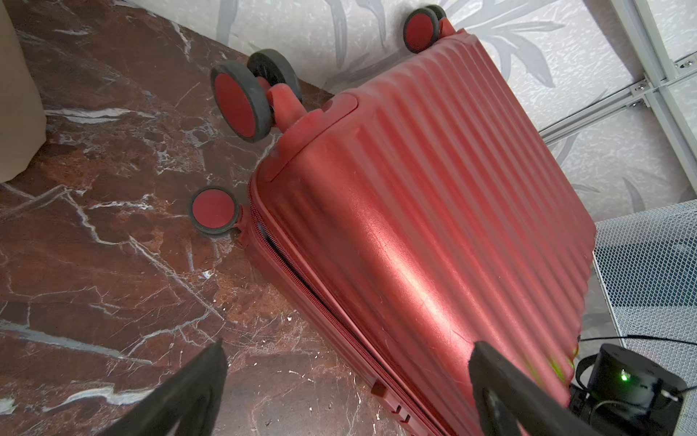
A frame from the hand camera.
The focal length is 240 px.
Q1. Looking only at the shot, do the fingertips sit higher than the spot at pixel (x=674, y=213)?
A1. no

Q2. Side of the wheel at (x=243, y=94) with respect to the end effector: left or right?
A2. left

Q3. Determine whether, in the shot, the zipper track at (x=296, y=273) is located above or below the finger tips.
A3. above

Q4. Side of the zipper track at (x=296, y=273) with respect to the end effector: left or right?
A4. left

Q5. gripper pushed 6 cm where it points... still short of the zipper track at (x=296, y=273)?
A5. yes

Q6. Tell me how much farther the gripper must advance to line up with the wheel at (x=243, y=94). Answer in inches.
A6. 5.0 in

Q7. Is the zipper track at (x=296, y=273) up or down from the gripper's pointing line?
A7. down

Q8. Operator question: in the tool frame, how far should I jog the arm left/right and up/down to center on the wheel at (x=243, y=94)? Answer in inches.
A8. 2.8 in to the left; 3.2 in up

